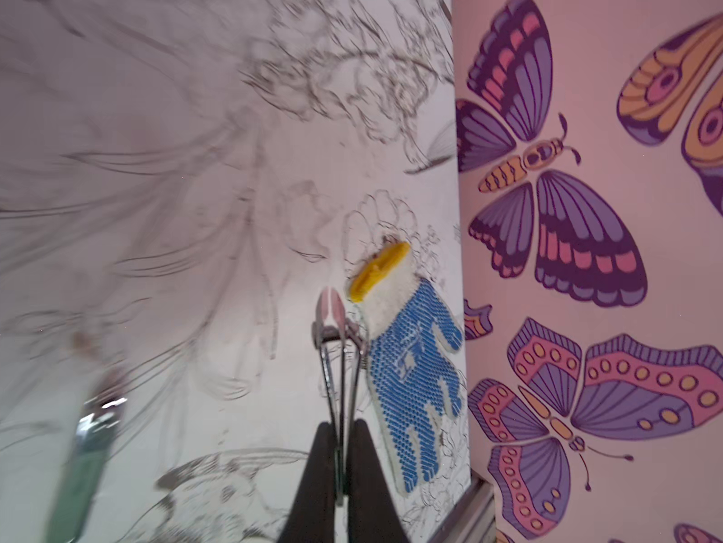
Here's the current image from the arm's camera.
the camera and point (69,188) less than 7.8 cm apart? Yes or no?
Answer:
no
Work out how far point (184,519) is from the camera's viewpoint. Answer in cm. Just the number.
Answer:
14.9
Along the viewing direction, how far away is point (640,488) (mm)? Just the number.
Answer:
320
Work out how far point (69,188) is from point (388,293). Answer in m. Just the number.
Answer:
0.205
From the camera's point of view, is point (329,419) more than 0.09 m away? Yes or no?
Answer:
yes
